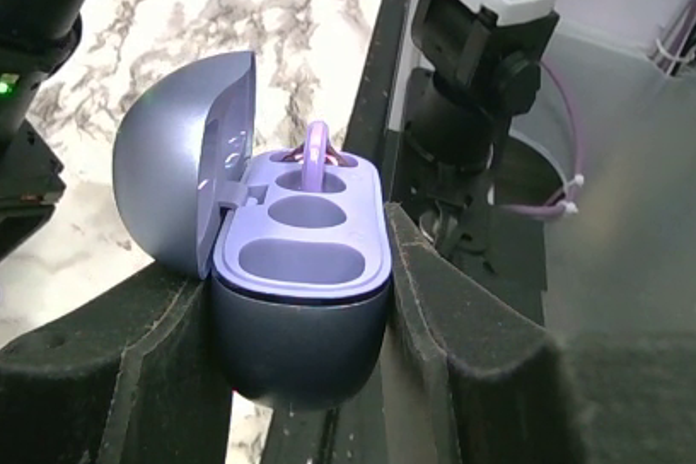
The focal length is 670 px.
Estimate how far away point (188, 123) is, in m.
0.093
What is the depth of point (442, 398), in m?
0.062
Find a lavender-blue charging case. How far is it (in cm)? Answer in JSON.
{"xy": [297, 263], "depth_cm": 10.2}
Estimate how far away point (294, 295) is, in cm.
9.0
